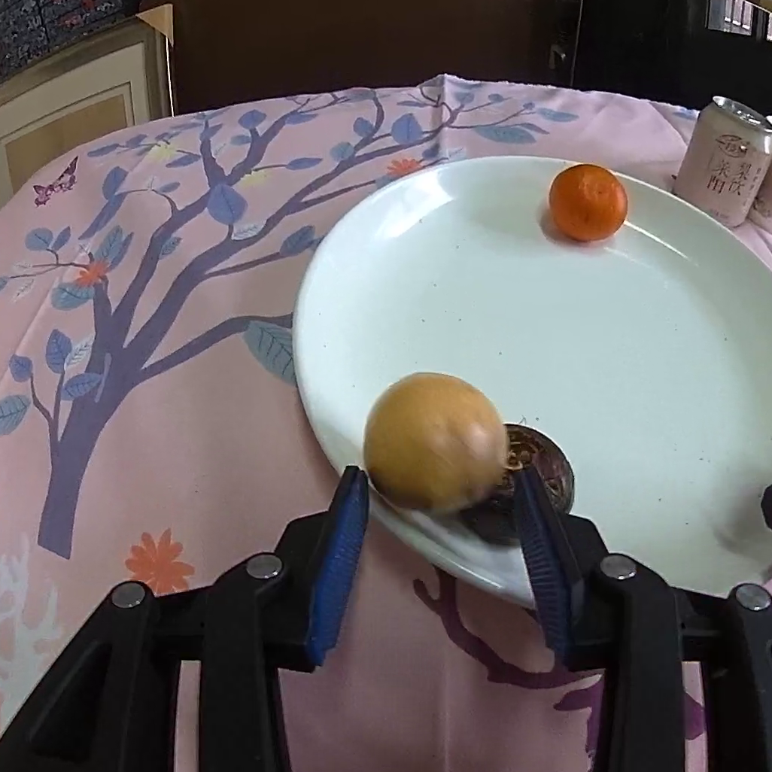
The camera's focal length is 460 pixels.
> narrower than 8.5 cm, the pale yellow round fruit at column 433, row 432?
Yes
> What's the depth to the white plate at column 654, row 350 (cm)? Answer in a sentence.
The range from the camera to the white plate at column 654, row 350 is 21 cm.
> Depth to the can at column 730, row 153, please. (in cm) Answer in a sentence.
From the viewpoint of this photo, the can at column 730, row 153 is 25 cm away.
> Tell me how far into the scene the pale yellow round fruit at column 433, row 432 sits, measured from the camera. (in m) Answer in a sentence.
From the lens, the pale yellow round fruit at column 433, row 432 is about 0.11 m away.
